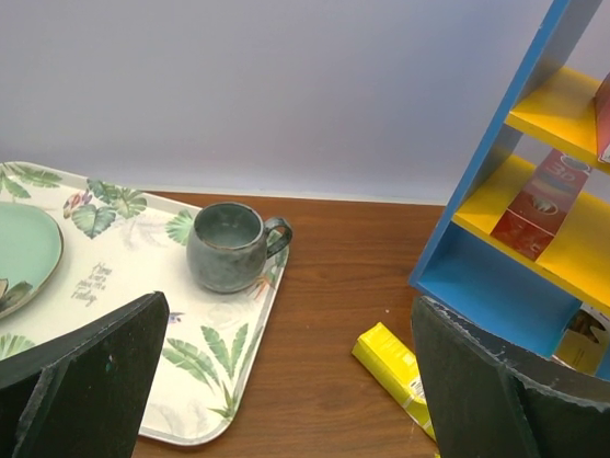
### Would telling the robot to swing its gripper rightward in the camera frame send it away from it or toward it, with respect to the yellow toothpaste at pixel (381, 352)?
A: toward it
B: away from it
A

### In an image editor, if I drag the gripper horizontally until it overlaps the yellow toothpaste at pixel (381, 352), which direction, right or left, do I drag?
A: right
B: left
A

